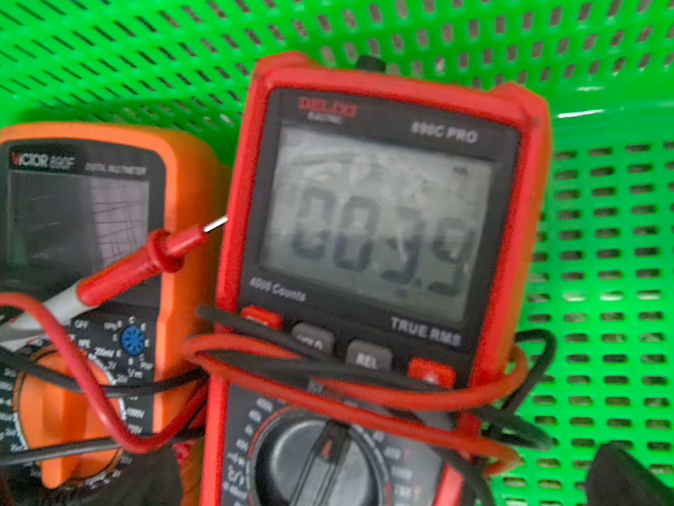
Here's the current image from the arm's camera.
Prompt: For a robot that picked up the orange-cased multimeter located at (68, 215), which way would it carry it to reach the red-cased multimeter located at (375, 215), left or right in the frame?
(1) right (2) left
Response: 1

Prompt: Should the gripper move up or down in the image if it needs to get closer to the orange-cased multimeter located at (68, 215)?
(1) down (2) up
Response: 2

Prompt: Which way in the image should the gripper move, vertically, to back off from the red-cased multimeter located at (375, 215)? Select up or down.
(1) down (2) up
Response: 1

